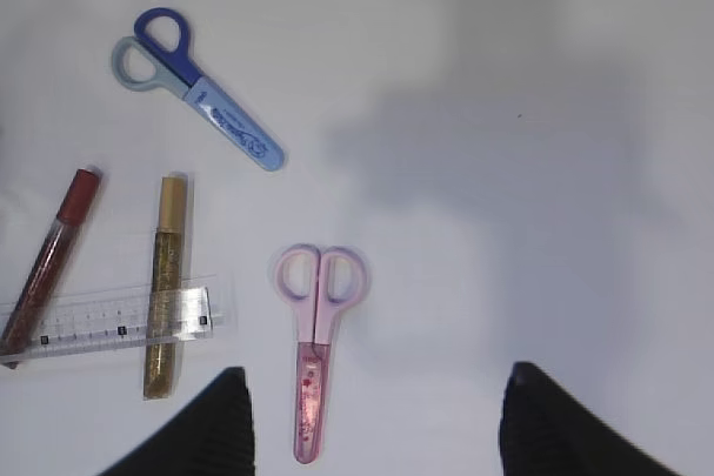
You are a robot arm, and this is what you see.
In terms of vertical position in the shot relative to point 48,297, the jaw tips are further down.
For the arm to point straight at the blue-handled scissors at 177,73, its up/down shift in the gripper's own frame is 3 cm up.
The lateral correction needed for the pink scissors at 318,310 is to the left.
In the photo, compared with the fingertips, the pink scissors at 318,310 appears higher.
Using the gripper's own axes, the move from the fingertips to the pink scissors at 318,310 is 3 cm left, 9 cm down and 19 cm forward.
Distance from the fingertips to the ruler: 27 cm.
